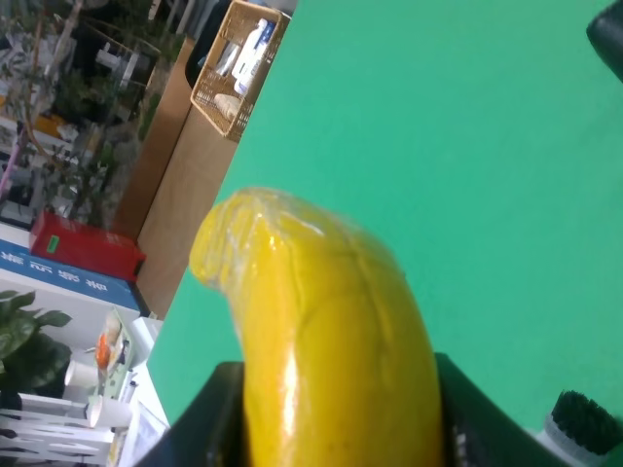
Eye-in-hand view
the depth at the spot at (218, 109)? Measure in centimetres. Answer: 131.2
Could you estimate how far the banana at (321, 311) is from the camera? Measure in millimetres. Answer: 91
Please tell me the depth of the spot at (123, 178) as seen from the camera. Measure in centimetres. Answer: 392.4
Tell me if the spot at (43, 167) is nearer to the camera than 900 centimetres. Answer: Yes
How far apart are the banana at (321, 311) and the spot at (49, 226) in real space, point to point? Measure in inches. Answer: 136.0
